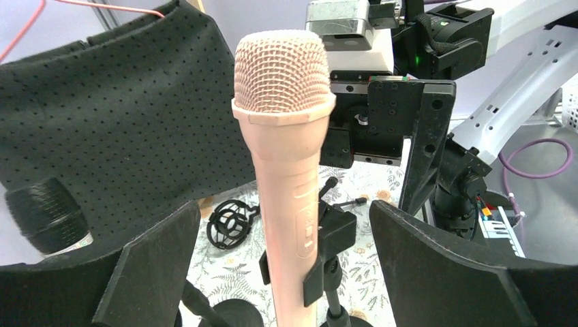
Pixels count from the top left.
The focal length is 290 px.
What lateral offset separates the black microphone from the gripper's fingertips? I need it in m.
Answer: Left: 0.202 metres
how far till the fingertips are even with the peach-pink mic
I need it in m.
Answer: About 0.018 metres
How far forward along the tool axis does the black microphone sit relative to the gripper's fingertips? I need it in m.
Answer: About 0.044 metres
